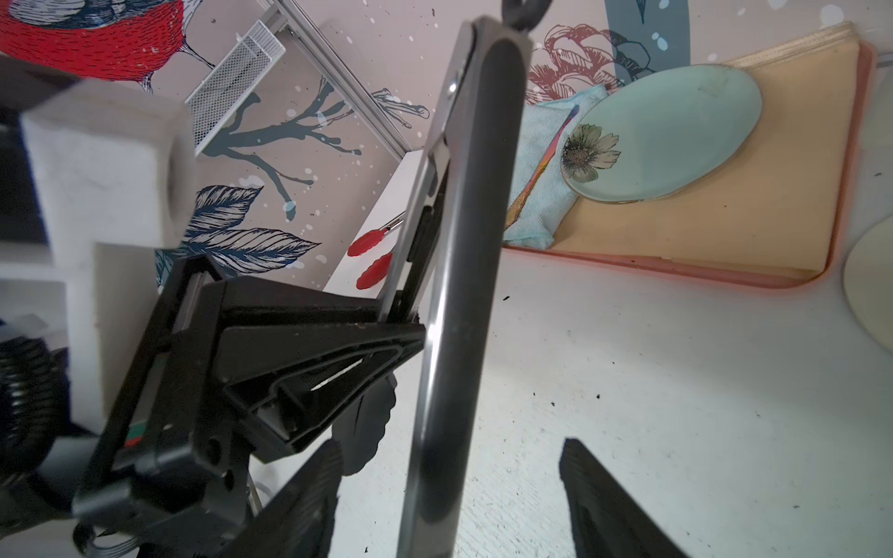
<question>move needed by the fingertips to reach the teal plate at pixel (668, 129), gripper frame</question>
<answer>0.255 metres right, 0.067 metres up, 0.340 metres forward.</answer>
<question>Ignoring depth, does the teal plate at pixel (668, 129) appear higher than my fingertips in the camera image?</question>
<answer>Yes.</answer>
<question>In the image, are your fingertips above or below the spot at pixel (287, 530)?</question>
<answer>Above.</answer>
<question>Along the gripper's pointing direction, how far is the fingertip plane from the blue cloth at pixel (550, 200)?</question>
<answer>0.356 metres.</answer>
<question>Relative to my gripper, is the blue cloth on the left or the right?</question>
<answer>Right.</answer>
